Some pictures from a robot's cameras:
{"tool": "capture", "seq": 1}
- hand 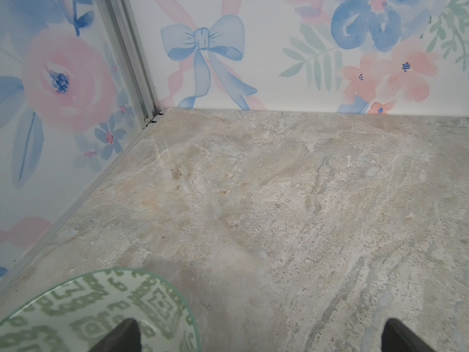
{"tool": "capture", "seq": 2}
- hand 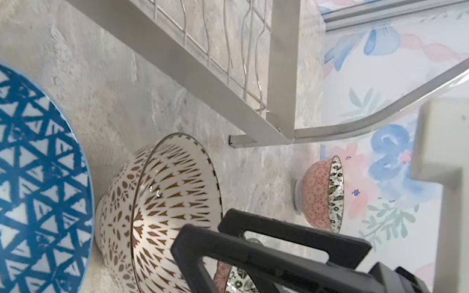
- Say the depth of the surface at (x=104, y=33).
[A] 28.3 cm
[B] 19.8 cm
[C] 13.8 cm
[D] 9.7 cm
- A
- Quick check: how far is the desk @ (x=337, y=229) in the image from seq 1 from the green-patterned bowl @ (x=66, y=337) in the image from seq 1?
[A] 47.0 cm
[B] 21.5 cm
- B
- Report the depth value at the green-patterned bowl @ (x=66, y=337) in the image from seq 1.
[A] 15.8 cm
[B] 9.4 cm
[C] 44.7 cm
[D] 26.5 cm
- A
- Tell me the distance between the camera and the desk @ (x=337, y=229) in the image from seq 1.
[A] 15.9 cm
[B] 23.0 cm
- B
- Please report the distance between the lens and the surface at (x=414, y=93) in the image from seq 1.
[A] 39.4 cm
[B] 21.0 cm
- A
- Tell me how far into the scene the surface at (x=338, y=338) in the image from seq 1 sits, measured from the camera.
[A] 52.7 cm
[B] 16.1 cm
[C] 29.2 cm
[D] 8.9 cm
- B
